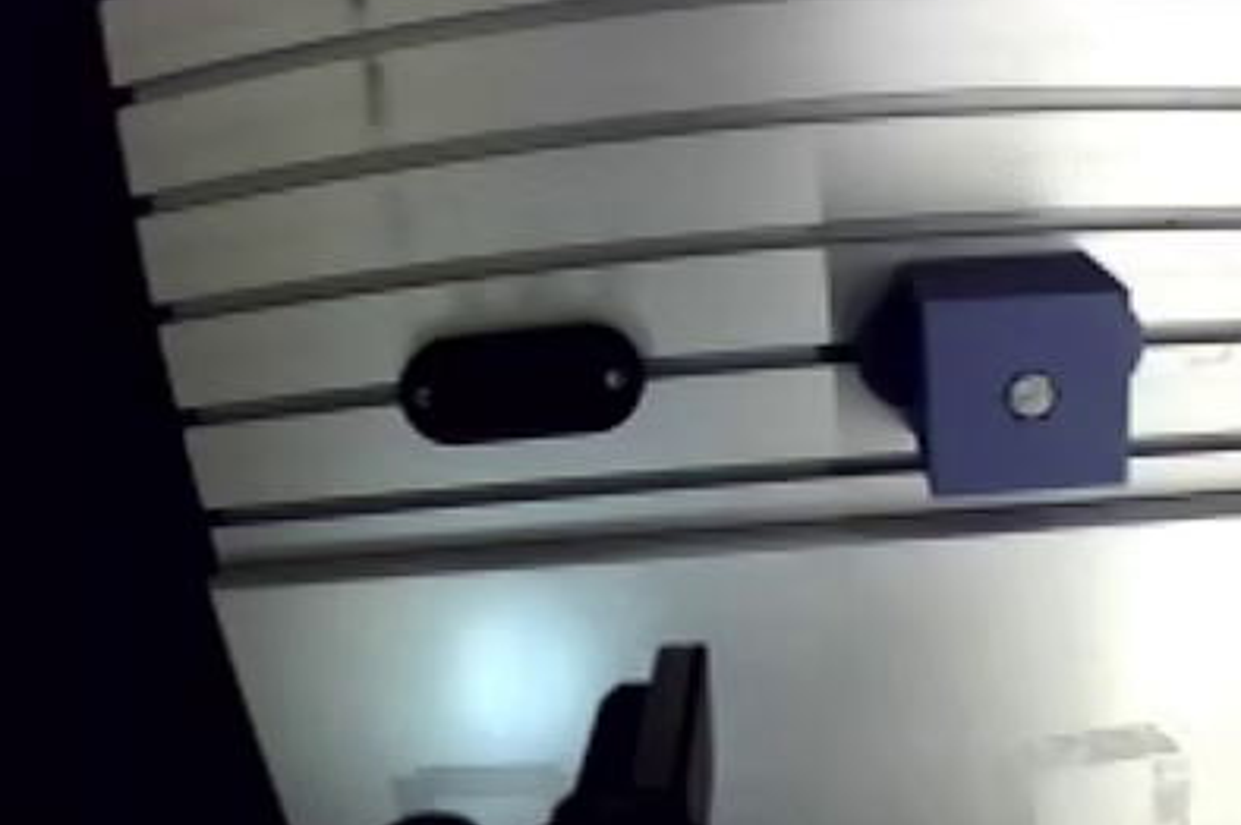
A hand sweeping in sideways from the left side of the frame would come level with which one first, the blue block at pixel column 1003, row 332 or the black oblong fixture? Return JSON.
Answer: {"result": "the black oblong fixture"}
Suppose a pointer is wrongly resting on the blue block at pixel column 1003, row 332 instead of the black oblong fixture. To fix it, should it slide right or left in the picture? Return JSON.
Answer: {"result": "left"}
